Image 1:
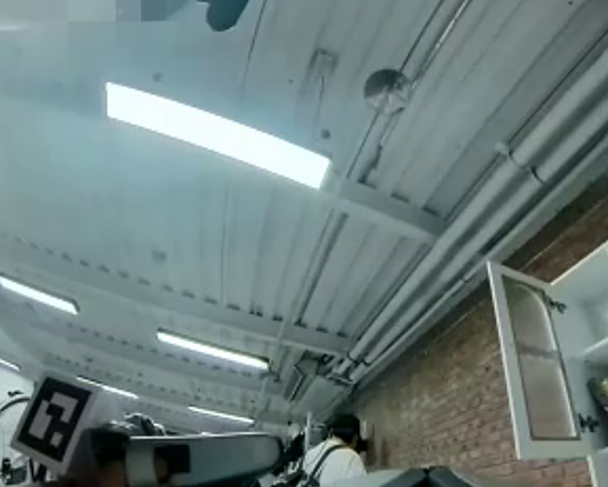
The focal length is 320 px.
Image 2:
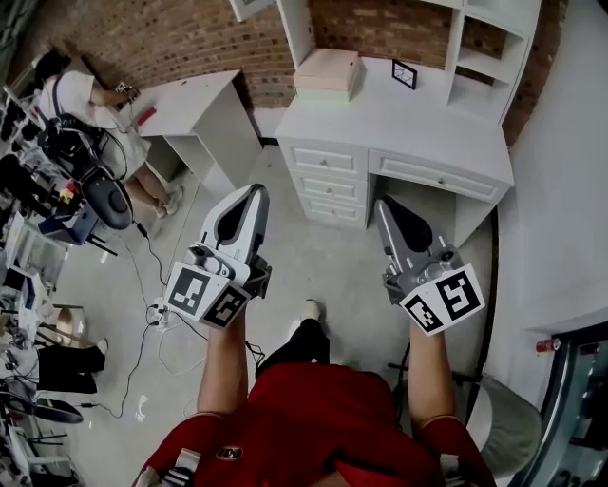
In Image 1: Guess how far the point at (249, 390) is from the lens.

4.79 metres

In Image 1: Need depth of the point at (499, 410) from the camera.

1.26 metres

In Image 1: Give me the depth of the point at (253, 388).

4.74 metres

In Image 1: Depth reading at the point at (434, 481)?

0.08 metres

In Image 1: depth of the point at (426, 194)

1.96 metres

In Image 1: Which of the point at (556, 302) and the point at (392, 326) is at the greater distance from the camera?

the point at (392, 326)

